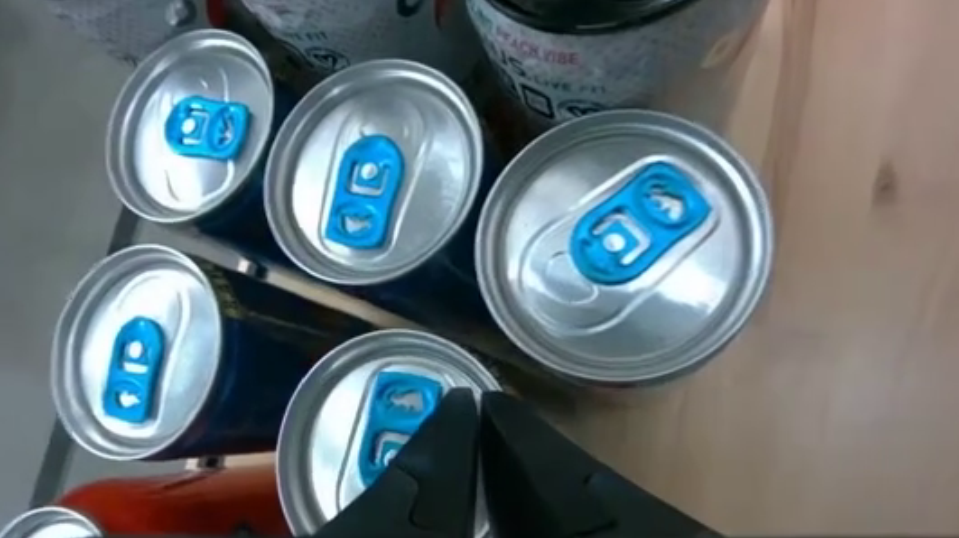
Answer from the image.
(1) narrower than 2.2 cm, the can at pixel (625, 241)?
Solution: no
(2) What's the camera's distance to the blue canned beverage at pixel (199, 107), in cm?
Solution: 14 cm
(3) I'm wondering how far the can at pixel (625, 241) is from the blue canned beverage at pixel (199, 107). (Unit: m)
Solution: 0.11 m
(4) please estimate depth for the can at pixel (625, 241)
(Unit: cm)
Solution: 11 cm
